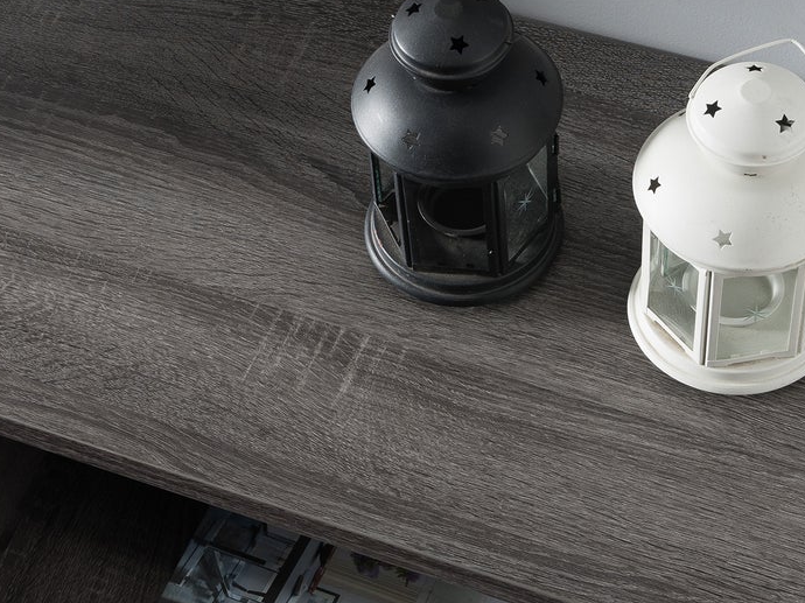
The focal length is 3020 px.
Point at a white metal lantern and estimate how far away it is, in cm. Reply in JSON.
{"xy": [742, 226], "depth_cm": 162.8}
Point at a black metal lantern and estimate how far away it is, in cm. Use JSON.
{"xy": [461, 149], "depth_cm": 167.3}
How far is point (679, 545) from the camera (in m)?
1.68
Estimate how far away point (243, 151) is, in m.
1.88
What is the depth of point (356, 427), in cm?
175.7
